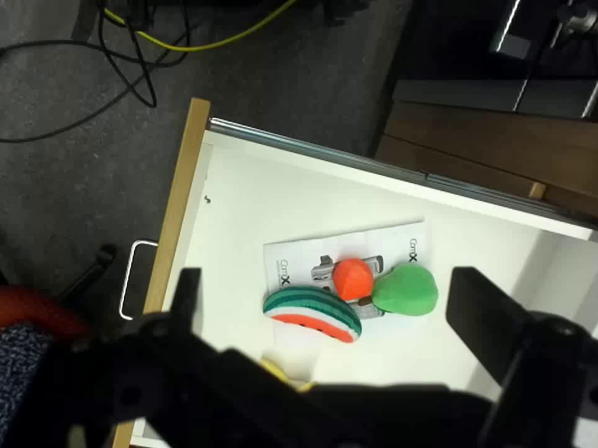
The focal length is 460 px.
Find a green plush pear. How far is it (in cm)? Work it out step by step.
Location: (405, 290)
Edge pixels: (402, 313), (410, 263)
Apparent size = √((410 - 402)² + (313 - 263)²) = 51 px
True size ≈ 6.5 cm
Distance = focal length × true size / apparent size = 460 × 6.5 / 51 = 58.6 cm
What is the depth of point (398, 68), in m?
1.212
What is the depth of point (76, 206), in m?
1.281
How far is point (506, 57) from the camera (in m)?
0.662
